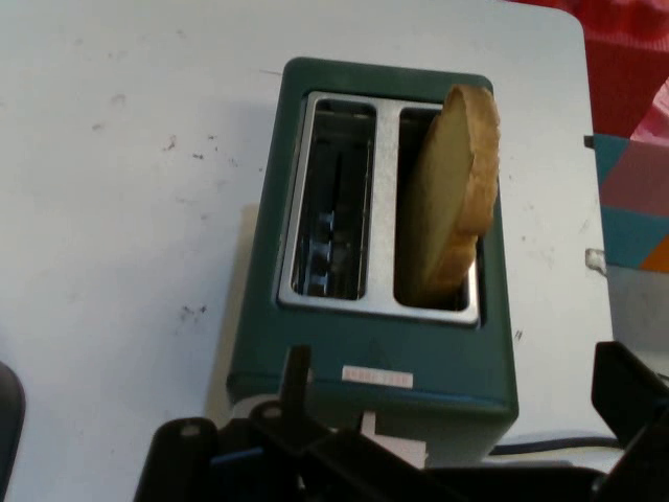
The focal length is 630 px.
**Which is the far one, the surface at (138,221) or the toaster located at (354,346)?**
the surface at (138,221)

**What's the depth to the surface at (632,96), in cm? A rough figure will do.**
91 centimeters

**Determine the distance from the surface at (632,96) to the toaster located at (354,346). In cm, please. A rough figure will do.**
79 centimeters

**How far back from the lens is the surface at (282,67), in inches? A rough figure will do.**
25 inches

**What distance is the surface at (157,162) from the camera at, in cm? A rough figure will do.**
55 centimeters

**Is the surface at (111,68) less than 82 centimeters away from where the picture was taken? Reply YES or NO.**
YES

